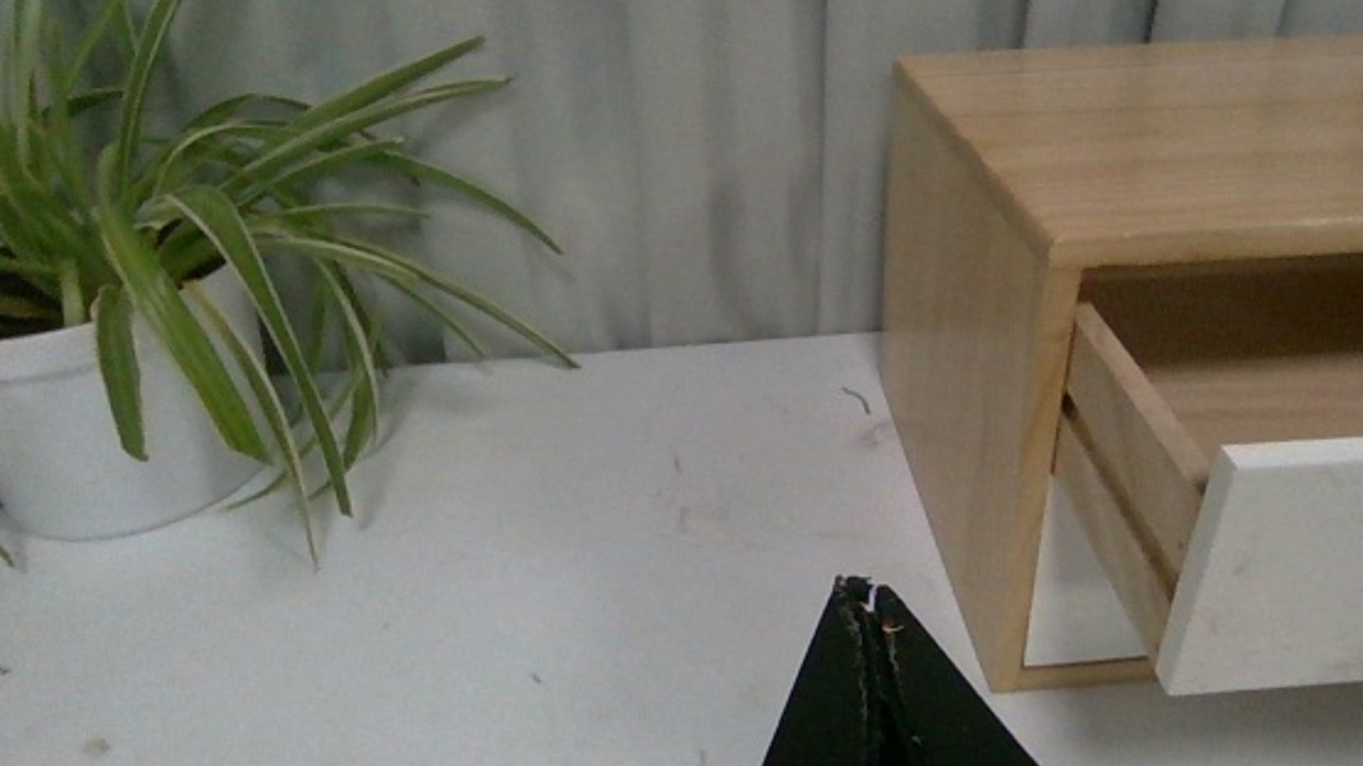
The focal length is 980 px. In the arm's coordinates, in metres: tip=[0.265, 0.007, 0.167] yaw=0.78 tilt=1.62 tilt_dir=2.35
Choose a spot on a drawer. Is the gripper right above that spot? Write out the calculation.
Drawer: pixel (1351, 560)
Going straight down, the gripper lands: below the image
Offset right in the image ≈ 0.144 m
Offset up in the image ≈ 0.115 m
Image right, in the arm's axes = (cos(yaw), sin(yaw)) = (cos(0.78), sin(0.78)) = (0.711, 0.703)
Image up, in the arm's axes = (-sin(yaw), cos(yaw)) = (-0.703, 0.711)
Move = offset right × image right + offset up × image up = 0.144 × (0.711, 0.703) + 0.115 × (-0.703, 0.711) = (0.022, 0.183) m
New position = tip + move = (0.265, 0.007) + (0.022, 0.183) = (0.287, 0.190) m
Distance to move = √(0.022² + 0.183²) = 0.184 m
Lined up (within 0.02 m)? 0.184 ≥ 0.02, so no
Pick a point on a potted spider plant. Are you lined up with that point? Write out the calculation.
Potted spider plant: pixel (109, 340)
Going straight down, the gripper lands: below the image
Offset right in the image ≈ -0.270 m
Offset up in the image ≈ 0.285 m
Image right, in the arm's axes = (cos(yaw), sin(yaw)) = (cos(0.78), sin(0.78)) = (0.711, 0.703)
Image up, in the arm's axes = (-sin(yaw), cos(yaw)) = (-0.703, 0.711)
Move = offset right × image right + offset up × image up = -0.270 × (0.711, 0.703) + 0.285 × (-0.703, 0.711) = (-0.392, 0.013) m
New position = tip + move = (0.265, 0.007) + (-0.392, 0.013) = (-0.127, 0.020) m
Distance to move = √((-0.392)² + 0.013²) = 0.392 m
Lined up (within 0.02 m)? 0.392 ≥ 0.02, so no
